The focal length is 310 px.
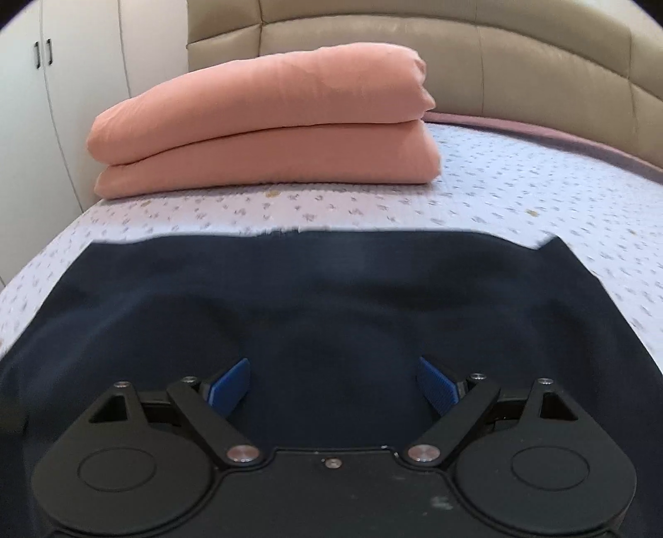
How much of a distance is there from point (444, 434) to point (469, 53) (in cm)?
102.1

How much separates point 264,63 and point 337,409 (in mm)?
475

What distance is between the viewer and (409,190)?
1.365ft

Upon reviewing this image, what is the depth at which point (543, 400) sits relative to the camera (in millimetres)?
74

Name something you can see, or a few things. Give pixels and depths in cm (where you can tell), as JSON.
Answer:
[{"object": "pink quilt", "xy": [265, 137], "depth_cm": 41.0}, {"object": "garment", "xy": [331, 298]}]

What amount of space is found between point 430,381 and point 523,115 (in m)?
0.977

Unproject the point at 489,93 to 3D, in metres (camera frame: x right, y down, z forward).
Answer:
(0.464, -0.578, 0.703)

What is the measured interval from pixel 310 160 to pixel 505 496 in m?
0.451

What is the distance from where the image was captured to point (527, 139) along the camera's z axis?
66.7 centimetres

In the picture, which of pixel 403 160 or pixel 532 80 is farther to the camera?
pixel 532 80

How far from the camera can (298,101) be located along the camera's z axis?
369 millimetres

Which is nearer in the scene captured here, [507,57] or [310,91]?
[310,91]

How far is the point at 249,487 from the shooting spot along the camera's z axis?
46 millimetres

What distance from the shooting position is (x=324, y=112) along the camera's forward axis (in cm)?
37.8

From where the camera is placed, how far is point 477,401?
0.250 feet

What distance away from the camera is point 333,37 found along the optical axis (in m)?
0.708

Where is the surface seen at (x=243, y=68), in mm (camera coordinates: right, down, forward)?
(-143, -339, 374)

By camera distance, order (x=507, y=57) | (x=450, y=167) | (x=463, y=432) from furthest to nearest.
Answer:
(x=507, y=57) → (x=450, y=167) → (x=463, y=432)
